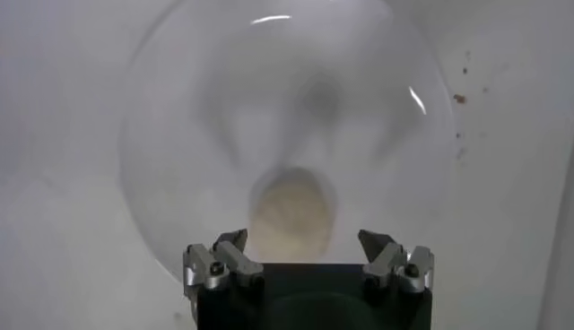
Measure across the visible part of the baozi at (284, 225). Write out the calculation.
Actual size ≈ 8.6 cm
Edge pixels: (251, 243), (328, 203)
Size in the image = √((328 - 251)² + (243 - 203)²) = 87 px
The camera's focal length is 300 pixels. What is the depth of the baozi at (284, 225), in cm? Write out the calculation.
Distance from the camera = focal length · actual size / size in the image = 300 · 8.6 / 87 = 29.7 cm
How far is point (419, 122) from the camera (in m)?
0.298
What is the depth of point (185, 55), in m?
0.264
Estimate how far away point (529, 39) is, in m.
0.312
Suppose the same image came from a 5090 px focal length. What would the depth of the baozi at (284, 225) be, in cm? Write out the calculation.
Distance from the camera = focal length · actual size / size in the image = 5090 · 8.6 / 87 = 503.1 cm
